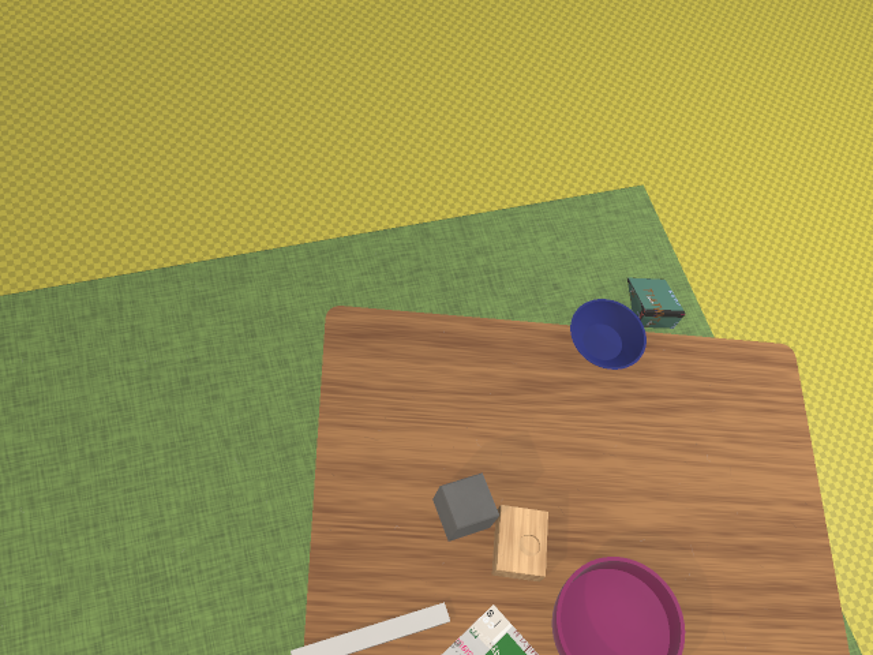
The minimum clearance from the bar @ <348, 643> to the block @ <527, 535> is 57mm.
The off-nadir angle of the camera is 29°.
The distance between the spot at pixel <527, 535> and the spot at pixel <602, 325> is 271mm.
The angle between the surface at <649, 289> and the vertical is 61°.
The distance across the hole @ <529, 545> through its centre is 22mm.
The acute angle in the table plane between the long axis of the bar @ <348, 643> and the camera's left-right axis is 19°.
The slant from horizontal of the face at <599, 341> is 0°.
